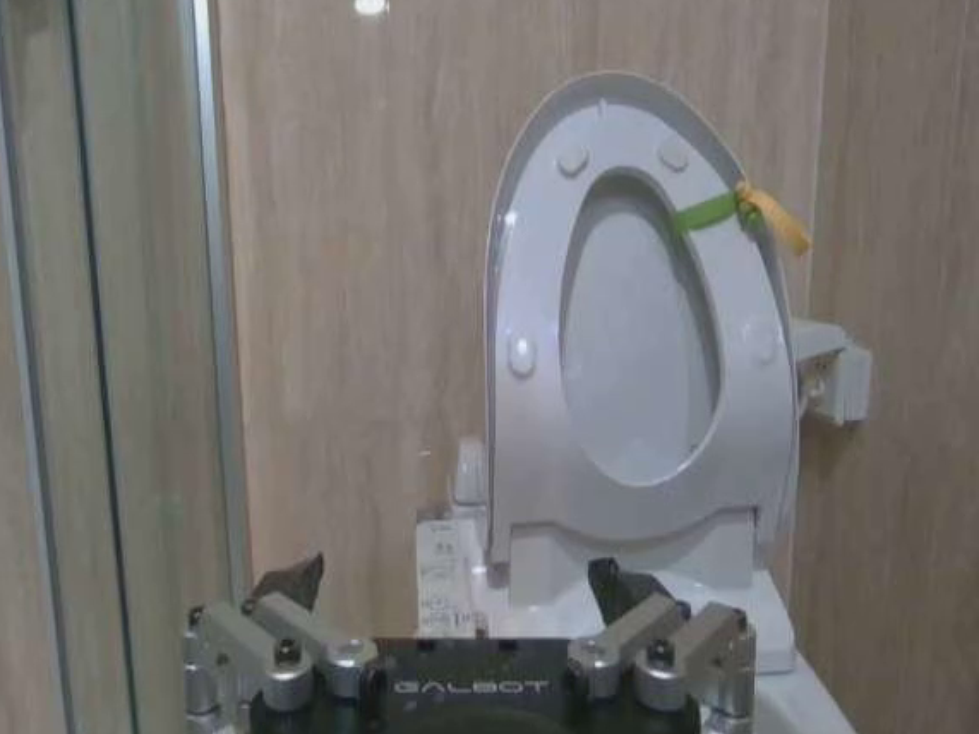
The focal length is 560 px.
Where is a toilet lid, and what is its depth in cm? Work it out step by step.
Location: (642, 379)
Opposite edges: (488, 318), (786, 313)
Span in the image = sqrt((786 - 488)^2 + (318 - 313)^2) = 298 px
Actual span: about 37.9 cm
Depth = focal length * actual span / span in the image = 560 * 37.9 / 298 = 71.2 cm
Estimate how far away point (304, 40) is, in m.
0.940
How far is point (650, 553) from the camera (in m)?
0.727
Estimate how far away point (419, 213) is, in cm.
98.1
